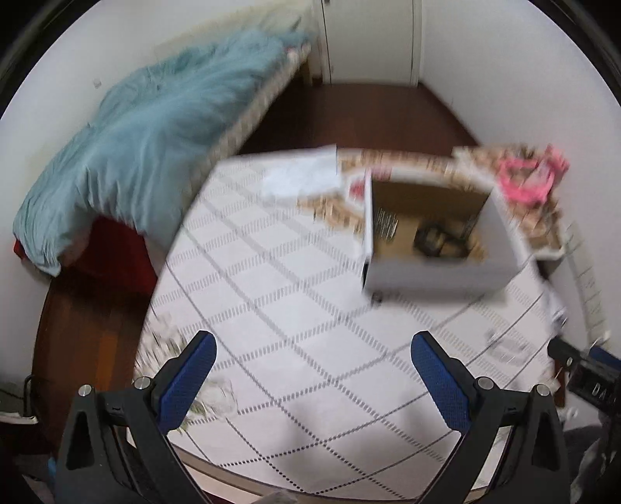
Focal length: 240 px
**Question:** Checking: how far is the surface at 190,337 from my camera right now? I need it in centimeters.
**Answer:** Maybe 25.8 centimetres.

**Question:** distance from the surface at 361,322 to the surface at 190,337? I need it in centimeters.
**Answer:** It comes to 20.7 centimetres.

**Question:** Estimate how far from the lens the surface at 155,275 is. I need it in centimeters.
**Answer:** Maybe 43.8 centimetres.

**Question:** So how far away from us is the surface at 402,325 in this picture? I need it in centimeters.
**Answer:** Roughly 24.2 centimetres.

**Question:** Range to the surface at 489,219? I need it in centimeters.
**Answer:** Looks like 24.9 centimetres.

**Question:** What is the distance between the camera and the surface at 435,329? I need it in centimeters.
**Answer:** Approximately 23.4 centimetres.

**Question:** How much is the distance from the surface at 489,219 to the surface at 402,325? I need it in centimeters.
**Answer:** 18.6 centimetres or so.

